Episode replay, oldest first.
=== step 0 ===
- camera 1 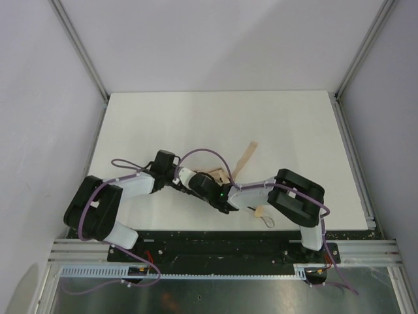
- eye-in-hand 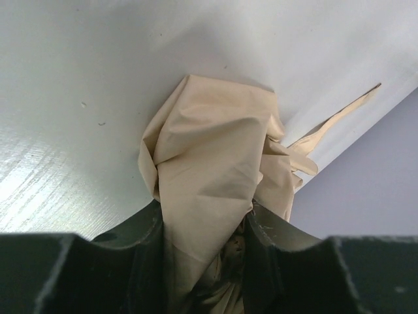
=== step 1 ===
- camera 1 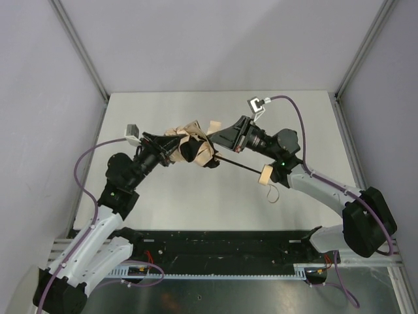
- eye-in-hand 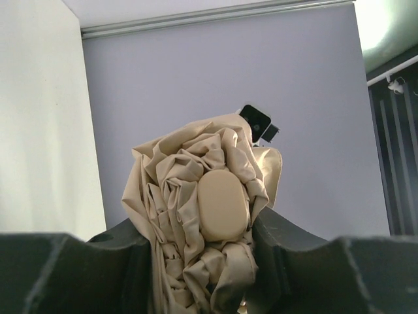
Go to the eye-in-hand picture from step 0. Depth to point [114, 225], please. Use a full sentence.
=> Along the camera's viewing axis, point [114, 225] is 15.3 centimetres out.
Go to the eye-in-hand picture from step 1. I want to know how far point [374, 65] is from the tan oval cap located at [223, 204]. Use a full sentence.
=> The 3D distance between point [374, 65] and the tan oval cap located at [223, 204] comes to 258.3 centimetres.
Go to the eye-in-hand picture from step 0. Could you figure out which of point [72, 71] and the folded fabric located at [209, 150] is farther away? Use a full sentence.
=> Of point [72, 71] and the folded fabric located at [209, 150], the one with the larger depth is the folded fabric located at [209, 150].
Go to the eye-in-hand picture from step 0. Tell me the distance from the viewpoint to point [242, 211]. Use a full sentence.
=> The depth of point [242, 211] is 10.4 centimetres.
